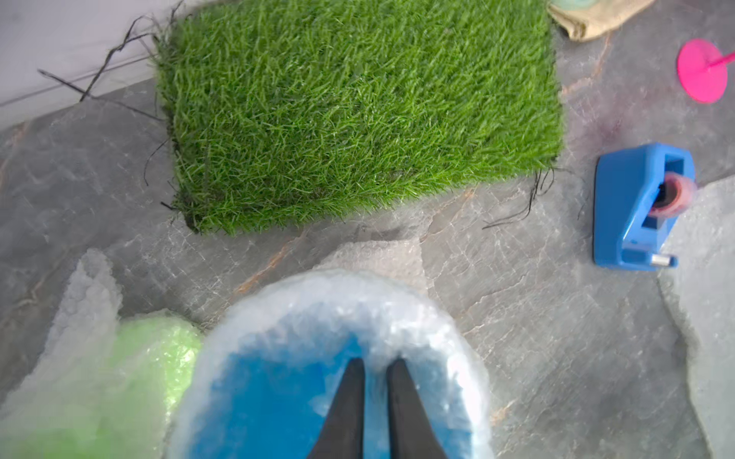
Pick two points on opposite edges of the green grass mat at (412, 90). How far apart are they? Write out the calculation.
Actual span ≈ 32.5 cm
Opposite edges: (170, 128), (555, 69)
Span in pixels = √((555 - 170)² + (128 - 69)²) = 389 px
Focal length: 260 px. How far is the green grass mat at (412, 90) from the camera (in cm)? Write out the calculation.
Depth = focal length · actual span / span in pixels = 260 · 32.5 / 389 = 21.7 cm
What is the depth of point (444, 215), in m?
0.261
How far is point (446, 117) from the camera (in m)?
0.223
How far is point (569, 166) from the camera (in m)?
0.284
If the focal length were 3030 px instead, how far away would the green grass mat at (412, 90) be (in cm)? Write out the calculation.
Depth = focal length · actual span / span in pixels = 3030 · 32.5 / 389 = 253.1 cm
